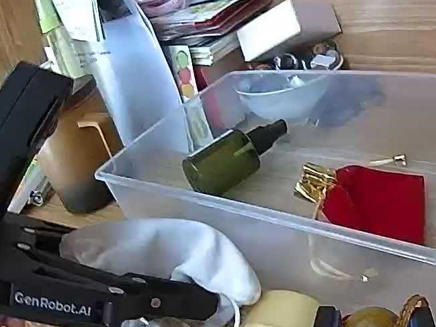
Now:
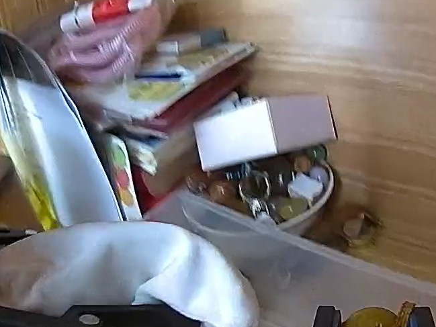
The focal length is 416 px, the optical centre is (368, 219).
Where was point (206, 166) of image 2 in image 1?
[248, 59]
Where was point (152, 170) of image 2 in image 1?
[209, 63]
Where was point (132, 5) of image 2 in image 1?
out of view
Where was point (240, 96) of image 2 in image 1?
hidden
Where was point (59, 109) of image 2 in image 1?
[132, 32]
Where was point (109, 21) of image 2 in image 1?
out of view
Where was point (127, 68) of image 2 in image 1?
out of view
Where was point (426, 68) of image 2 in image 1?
out of view
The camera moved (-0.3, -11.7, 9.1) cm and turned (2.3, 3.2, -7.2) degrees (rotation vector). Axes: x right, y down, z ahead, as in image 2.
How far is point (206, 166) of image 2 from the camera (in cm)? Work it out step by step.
In image 1: (248, 59)
Lens distortion: too large to triangulate
Depth by eye ≈ 27.4 cm
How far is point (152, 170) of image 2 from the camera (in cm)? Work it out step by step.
In image 1: (209, 63)
Lens distortion: too large to triangulate
Depth by eye ≈ 25.1 cm
